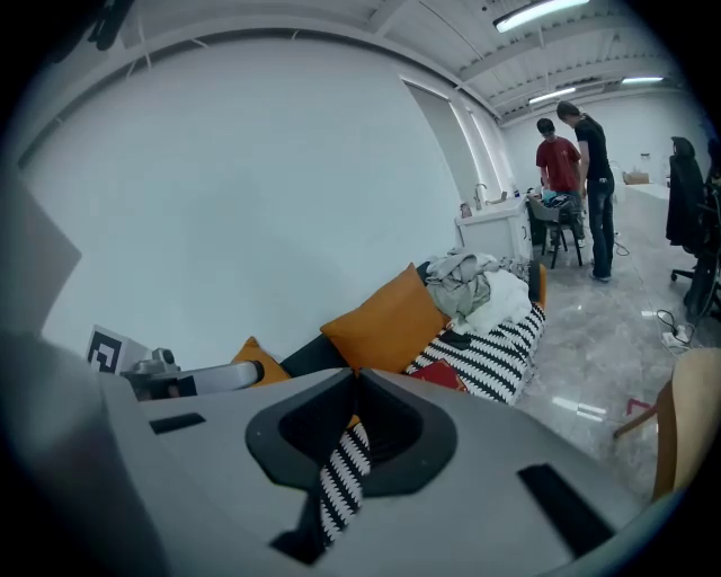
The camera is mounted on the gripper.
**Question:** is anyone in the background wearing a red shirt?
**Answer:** Yes, one of the two people at the back has a red shirt on.

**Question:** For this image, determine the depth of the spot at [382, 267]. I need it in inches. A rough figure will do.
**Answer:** 37 inches

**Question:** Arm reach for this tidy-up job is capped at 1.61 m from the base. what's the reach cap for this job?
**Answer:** 1.61 m

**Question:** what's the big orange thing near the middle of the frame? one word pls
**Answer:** Cushion

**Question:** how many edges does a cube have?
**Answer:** 12 edges

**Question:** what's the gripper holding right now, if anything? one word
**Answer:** Nothing

